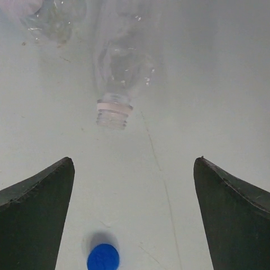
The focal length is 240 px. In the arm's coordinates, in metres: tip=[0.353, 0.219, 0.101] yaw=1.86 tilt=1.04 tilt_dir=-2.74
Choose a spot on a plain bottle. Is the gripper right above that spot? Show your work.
Plain bottle: at (123, 62)
Where the gripper would land: (151, 166)
Gap right in the image ≈ -0.029 m
Gap up in the image ≈ 0.111 m
Image right, in the arm's axes = (cos(yaw), sin(yaw)) = (cos(1.86), sin(1.86)) = (-0.285, 0.958)
Image up, in the arm's axes = (-sin(yaw), cos(yaw)) = (-0.958, -0.285)
Move = gap right · image right + gap up · image up = -0.029 · (-0.285, 0.958) + 0.111 · (-0.958, -0.285) = (-0.098, -0.059) m
New position = tip + move = (0.353, 0.219) + (-0.098, -0.059) = (0.255, 0.160) m
Length of the move = √((-0.098)² + (-0.059)²) = 0.114 m
Lined up (within 0.02 m)? 0.114 ≥ 0.02, so no
